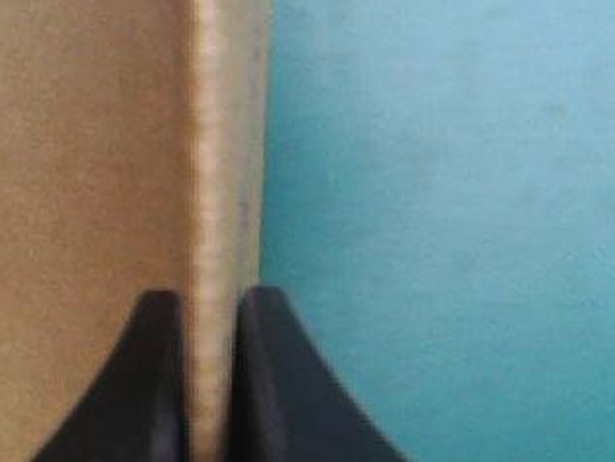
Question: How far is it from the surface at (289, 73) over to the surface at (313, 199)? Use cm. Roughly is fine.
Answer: around 3 centimetres

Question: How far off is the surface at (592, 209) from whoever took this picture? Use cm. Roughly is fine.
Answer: around 26 centimetres

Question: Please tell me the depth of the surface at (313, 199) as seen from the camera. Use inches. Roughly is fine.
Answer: around 10 inches

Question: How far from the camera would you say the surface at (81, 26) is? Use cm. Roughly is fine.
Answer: around 16 centimetres

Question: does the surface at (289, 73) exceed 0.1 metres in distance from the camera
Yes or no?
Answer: yes

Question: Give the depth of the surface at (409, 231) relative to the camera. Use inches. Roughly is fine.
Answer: around 10 inches

